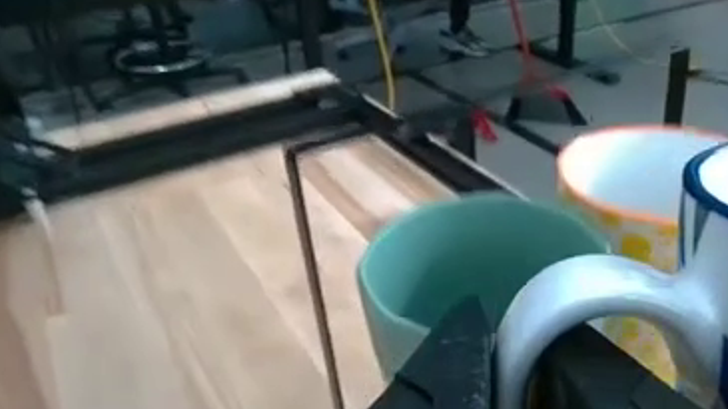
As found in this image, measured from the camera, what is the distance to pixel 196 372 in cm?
40.0

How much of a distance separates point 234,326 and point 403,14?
329.3 centimetres

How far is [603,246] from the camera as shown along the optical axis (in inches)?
8.69

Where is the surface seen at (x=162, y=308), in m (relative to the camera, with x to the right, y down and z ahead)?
(-0.135, 0.071, 0.458)

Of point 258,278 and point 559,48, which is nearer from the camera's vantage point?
point 258,278

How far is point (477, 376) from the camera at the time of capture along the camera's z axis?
0.075 m

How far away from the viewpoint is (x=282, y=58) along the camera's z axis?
338.9cm

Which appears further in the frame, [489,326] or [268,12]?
[268,12]

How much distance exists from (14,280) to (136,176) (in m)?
0.157

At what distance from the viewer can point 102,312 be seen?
0.461 meters

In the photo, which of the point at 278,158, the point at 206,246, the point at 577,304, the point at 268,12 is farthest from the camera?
the point at 268,12

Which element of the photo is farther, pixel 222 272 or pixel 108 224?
pixel 108 224

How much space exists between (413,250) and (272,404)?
164 millimetres

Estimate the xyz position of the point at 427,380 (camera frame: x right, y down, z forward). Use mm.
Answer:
(7, 20, 74)

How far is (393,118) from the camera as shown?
66.5cm

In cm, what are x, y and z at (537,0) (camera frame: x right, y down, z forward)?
(102.5, -119.8, 373.4)

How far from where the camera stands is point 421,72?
315.8 centimetres

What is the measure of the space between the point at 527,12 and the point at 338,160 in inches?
132.40

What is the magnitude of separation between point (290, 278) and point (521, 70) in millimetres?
2819

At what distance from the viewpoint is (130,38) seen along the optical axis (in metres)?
3.502

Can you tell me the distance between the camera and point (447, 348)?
8.3 centimetres

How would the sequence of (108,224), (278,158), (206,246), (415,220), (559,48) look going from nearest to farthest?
(415,220) → (206,246) → (108,224) → (278,158) → (559,48)

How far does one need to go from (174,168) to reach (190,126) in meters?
0.073
